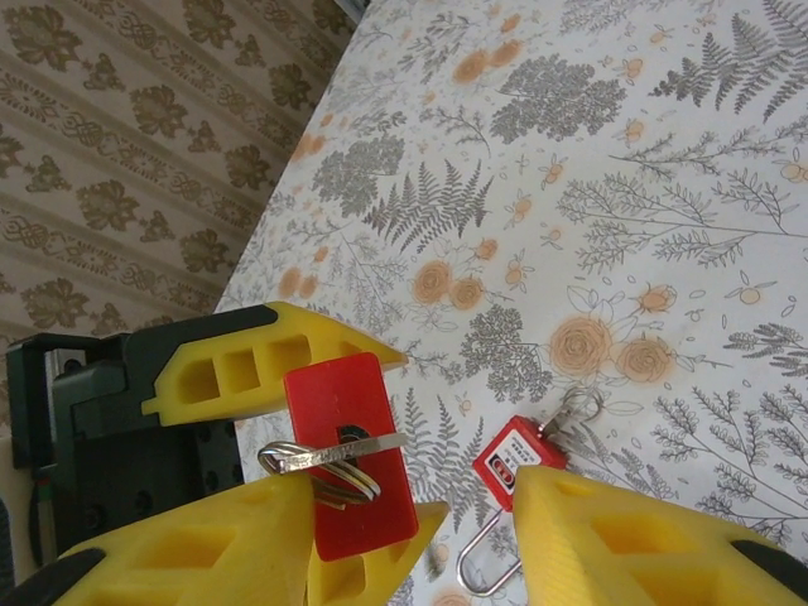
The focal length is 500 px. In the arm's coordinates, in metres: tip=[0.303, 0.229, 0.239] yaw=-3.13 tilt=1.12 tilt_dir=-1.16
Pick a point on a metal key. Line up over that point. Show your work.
Metal key: pixel (344, 452)
Spot straight below the gripper: (418, 491)
Offset right in the picture ≈ -0.004 m
Offset up in the picture ≈ 0.006 m
Picture right, in the arm's axes = (cos(yaw), sin(yaw)) = (cos(-3.13), sin(-3.13)) = (-1.000, -0.012)
Picture up, in the arm's axes = (-sin(yaw), cos(yaw)) = (0.012, -1.000)
Move = offset right × picture right + offset up × picture up = -0.004 × (-1.000, -0.012) + 0.006 × (0.012, -1.000) = (0.004, -0.006) m
Target = tip + move = (0.303, 0.229) + (0.004, -0.006) = (0.307, 0.223) m
Distance to move = √(0.004² + (-0.006)²) = 0.007 m
Lined up to begin with (within 0.02 m)? 0.007 < 0.02, so yes
